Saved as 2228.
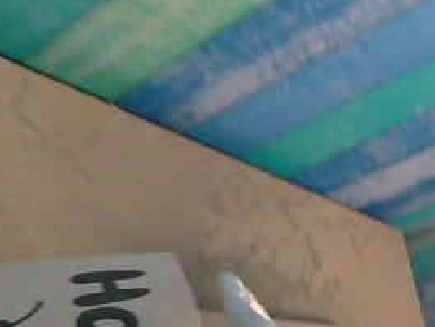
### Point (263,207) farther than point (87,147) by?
179 mm.

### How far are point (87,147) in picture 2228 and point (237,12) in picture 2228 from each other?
164 mm.

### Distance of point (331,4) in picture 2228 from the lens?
523 mm.

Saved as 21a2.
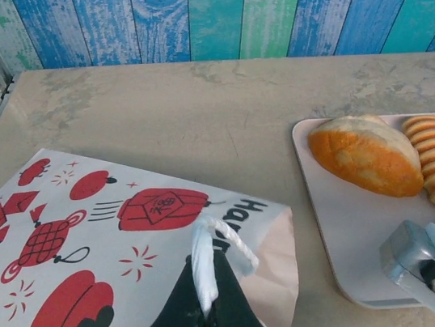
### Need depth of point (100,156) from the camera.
450 mm.

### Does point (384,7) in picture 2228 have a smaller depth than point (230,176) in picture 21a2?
No.

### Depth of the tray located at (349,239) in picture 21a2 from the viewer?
378 mm.

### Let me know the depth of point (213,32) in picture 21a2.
570 mm.

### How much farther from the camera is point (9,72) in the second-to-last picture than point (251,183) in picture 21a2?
76 mm.

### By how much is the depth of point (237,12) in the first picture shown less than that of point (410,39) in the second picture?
98 mm.

